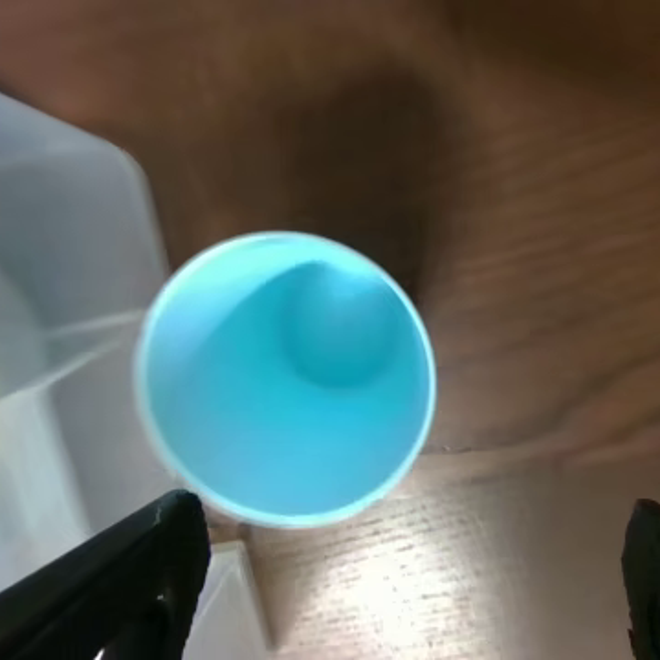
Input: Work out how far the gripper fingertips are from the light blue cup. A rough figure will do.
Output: 14cm
